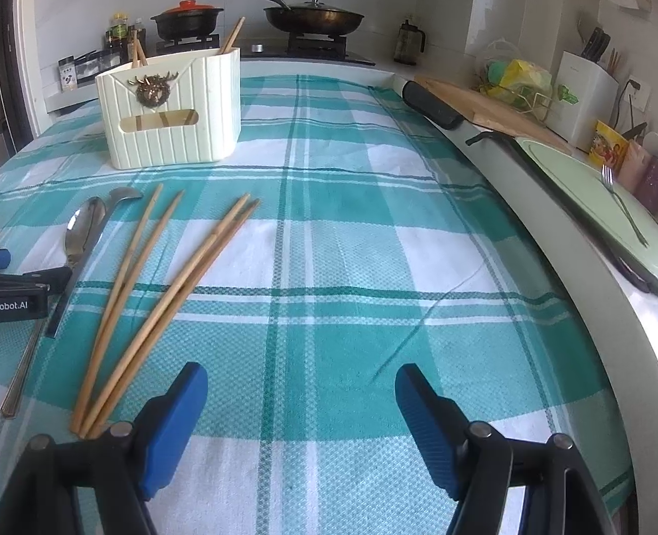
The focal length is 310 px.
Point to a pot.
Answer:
(189, 18)

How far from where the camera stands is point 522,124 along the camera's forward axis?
1.365 feet

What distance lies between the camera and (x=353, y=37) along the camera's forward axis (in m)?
1.03

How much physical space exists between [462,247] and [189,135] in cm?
29.7

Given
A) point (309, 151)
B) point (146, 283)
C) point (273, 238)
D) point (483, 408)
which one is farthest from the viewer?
point (309, 151)

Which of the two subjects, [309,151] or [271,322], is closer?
[271,322]

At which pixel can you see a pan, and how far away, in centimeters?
(315, 18), 68.6 centimeters

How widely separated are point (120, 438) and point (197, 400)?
37 mm

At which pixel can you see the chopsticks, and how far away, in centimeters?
[123,295], 17.2 centimeters

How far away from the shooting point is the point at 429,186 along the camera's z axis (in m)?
0.33

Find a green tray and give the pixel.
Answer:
(608, 205)

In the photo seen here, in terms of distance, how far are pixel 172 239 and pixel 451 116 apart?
420 millimetres

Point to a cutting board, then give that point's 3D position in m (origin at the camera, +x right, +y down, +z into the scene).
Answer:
[482, 104], at (0.276, -0.287, 0.445)

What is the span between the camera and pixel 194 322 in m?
0.17

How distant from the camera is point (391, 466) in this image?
0.413ft

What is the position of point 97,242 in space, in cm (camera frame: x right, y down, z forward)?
(-19.5, -2.4, 20.9)

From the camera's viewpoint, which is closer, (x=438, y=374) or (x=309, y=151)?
(x=438, y=374)

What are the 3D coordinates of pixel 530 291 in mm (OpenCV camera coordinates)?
(175, 19, 227)

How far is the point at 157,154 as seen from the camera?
0.980ft

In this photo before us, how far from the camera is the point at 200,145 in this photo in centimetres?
30.3

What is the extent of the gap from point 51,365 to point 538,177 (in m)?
0.44

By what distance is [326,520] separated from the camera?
104mm
